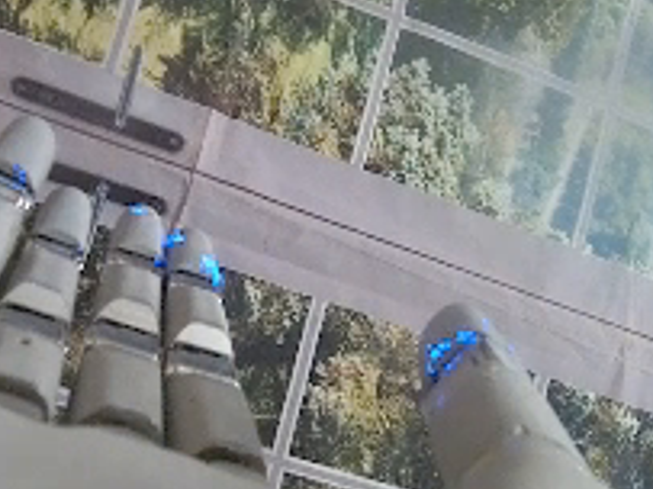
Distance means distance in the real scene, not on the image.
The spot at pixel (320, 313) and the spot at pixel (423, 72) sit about 194 millimeters from each other.
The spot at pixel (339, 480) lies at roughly 543 millimeters from the camera.
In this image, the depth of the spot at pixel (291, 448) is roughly 530 millimeters.
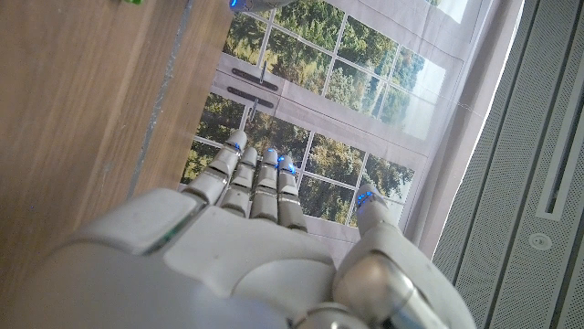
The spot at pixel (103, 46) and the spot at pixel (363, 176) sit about 633 millimeters from each other.
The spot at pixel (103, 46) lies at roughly 156 millimeters from the camera.
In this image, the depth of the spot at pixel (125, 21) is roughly 170 millimeters.
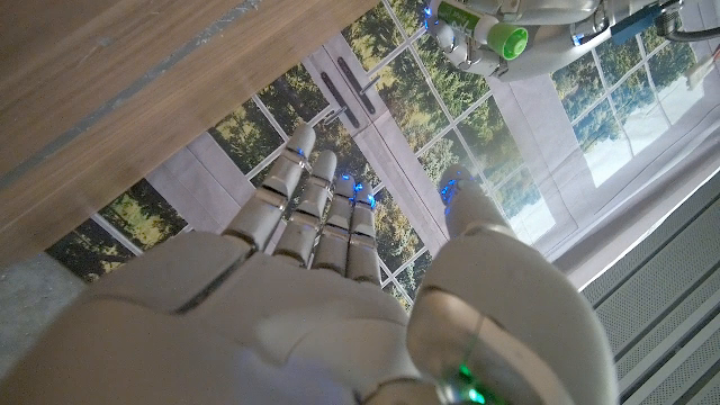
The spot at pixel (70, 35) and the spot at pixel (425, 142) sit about 550 millimeters from each other.
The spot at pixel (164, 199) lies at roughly 514 millimeters from the camera.
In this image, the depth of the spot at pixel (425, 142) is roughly 597 millimeters.
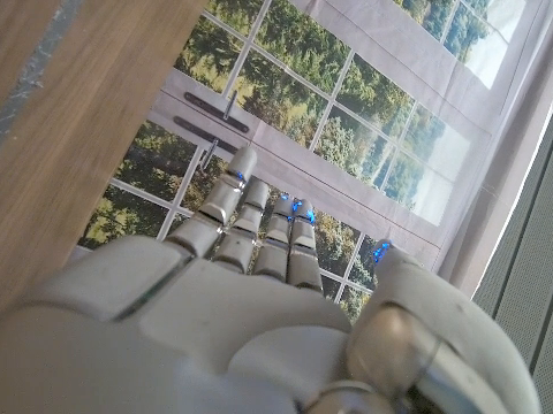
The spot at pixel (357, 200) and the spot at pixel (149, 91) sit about 443 millimeters from each other.
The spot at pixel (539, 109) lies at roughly 658 millimeters from the camera.
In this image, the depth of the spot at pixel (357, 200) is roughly 582 millimeters.
